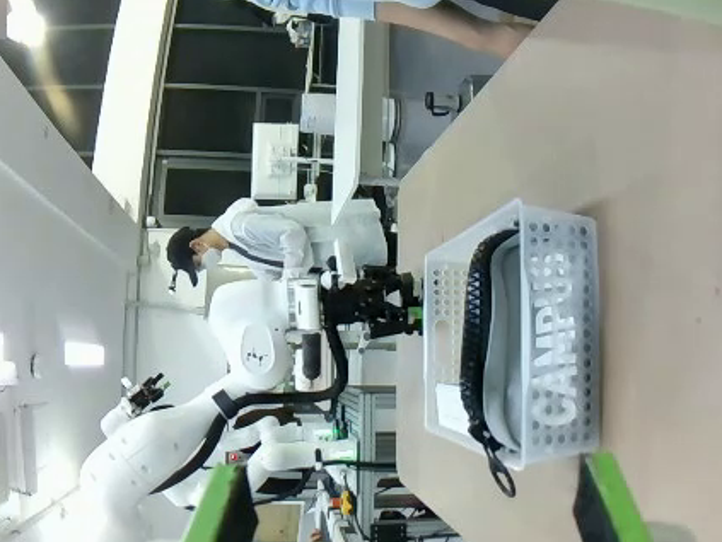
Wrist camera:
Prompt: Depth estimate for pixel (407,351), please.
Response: It's 114.7 cm away.

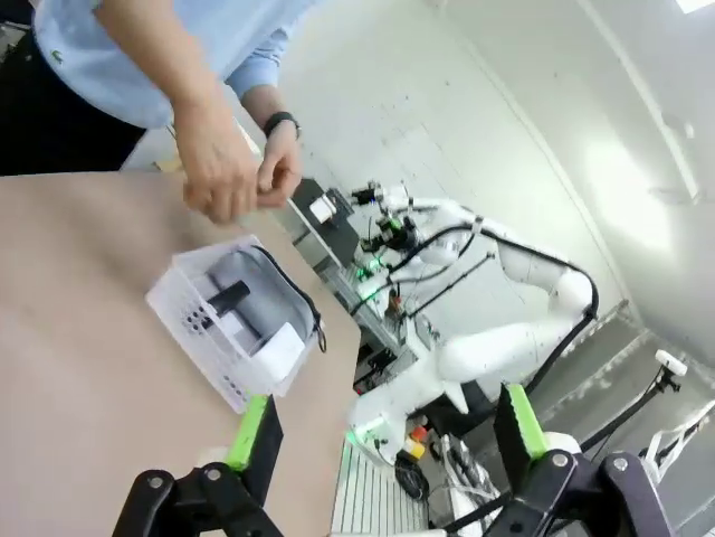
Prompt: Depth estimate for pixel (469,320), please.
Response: It's 347.2 cm away.

